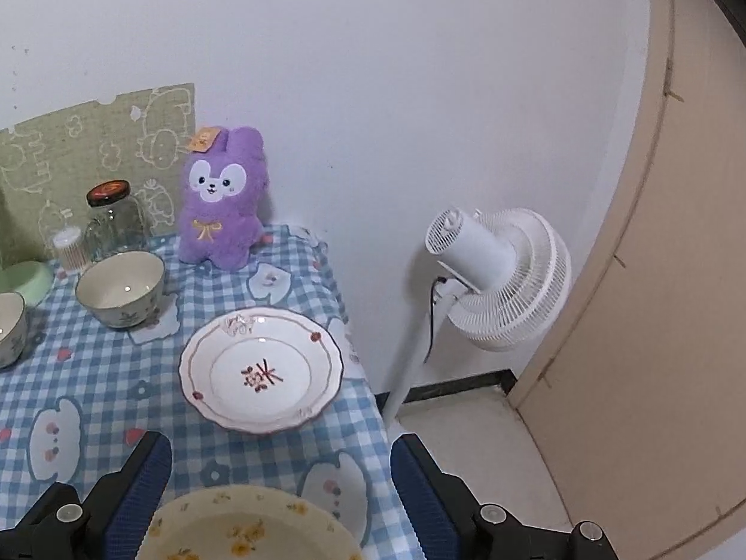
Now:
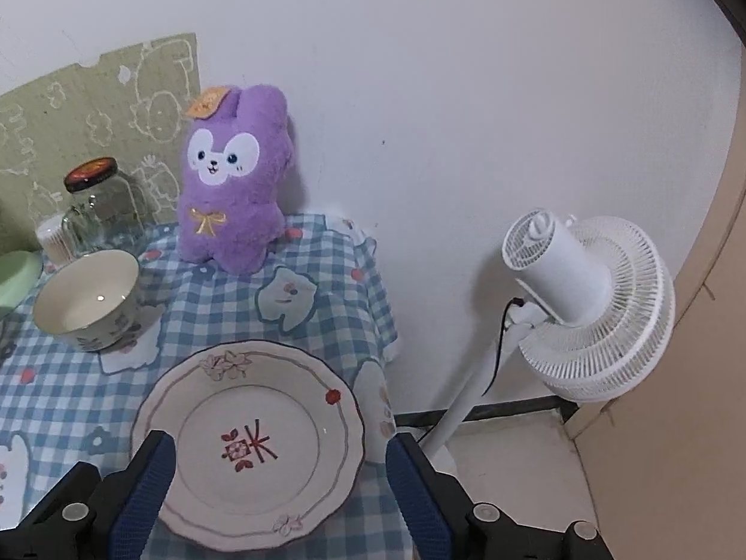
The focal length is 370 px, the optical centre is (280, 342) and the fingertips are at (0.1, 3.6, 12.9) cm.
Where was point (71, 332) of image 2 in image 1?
[116, 308]
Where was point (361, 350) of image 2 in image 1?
[328, 311]
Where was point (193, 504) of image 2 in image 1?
[232, 411]
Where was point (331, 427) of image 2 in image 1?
[317, 356]
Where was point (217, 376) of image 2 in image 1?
[232, 333]
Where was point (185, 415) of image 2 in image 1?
[212, 361]
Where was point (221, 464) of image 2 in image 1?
[244, 388]
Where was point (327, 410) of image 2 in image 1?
[313, 346]
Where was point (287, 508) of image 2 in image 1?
[297, 405]
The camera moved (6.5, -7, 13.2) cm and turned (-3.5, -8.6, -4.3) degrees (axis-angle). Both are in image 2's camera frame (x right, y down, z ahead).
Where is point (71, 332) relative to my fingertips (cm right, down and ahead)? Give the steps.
Same point in image 1: (116, 308)
Lens distortion: too large to triangulate
Depth by eye ~ 29.5 cm
Right of the camera ~ -18.9 cm
Down from the camera ~ -0.9 cm
From the fingertips = (right, down, depth) - fingertips = (-18.9, -0.9, 29.5) - (0.1, 3.6, 12.9) = (-19.0, -4.5, 16.6) cm
Would closing now pinch that exact spot? no
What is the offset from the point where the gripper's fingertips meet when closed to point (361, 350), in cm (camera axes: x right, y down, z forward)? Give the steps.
Same point in image 1: (328, 311)
Lens distortion: small
With the camera's turn undone = (328, 311) rotated by (3.5, 8.6, 4.3) degrees = (390, 293)
Disparity in y = 293 - 350 = -57 px
Pixels from centre = 293 - 342 = -49 px
Depth = (focal length * move down - pixels from centre * move ahead) / disparity = (370 * (-7) - (-49) * 13.2) / (-57) = (-2590 - (-646.8)) / (-57) = -1943.2 / (-57) = 34.1 cm
Right of the camera ~ 7.6 cm
Down from the camera ~ 0.7 cm
From the fingertips = (right, down, depth) - fingertips = (7.6, 0.7, 34.1) - (0.1, 3.6, 12.9) = (7.5, -2.9, 21.2) cm
Would closing now pinch that exact spot? no
